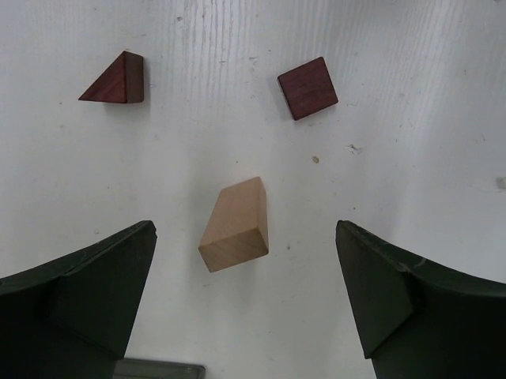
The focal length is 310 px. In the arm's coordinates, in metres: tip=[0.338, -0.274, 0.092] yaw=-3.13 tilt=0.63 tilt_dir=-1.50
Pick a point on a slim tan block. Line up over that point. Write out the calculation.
Slim tan block: pixel (234, 238)
Where the gripper would land: (243, 227)
Gap right in the image ≈ -0.003 m
Gap up in the image ≈ -0.001 m
Image right, in the arm's axes = (cos(yaw), sin(yaw)) = (cos(-3.13), sin(-3.13)) = (-1.000, -0.012)
Image up, in the arm's axes = (-sin(yaw), cos(yaw)) = (0.012, -1.000)
Move = gap right × image right + gap up × image up = -0.003 × (-1.000, -0.012) + (-0.001) × (0.012, -1.000) = (0.003, 0.001) m
Goal = tip + move = (0.338, -0.274) + (0.003, 0.001) = (0.341, -0.273) m
Length of the move = √(0.003² + 0.001²) = 0.003 m
Already lined up (within 0.02 m)? 0.003 < 0.02, so yes
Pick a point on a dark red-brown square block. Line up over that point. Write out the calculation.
Dark red-brown square block: pixel (306, 86)
Where the gripper would land: (243, 227)
Gap right in the image ≈ 0.035 m
Gap up in the image ≈ 0.069 m
Image right, in the arm's axes = (cos(yaw), sin(yaw)) = (cos(-3.13), sin(-3.13)) = (-1.000, -0.012)
Image up, in the arm's axes = (-sin(yaw), cos(yaw)) = (0.012, -1.000)
Move = gap right × image right + gap up × image up = 0.035 × (-1.000, -0.012) + 0.069 × (0.012, -1.000) = (-0.034, -0.069) m
Goal = tip + move = (0.338, -0.274) + (-0.034, -0.069) = (0.304, -0.343) m
Length of the move = √((-0.034)² + (-0.069)²) = 0.077 m
Already lined up (within 0.02 m)? 0.077 ≥ 0.02, so no
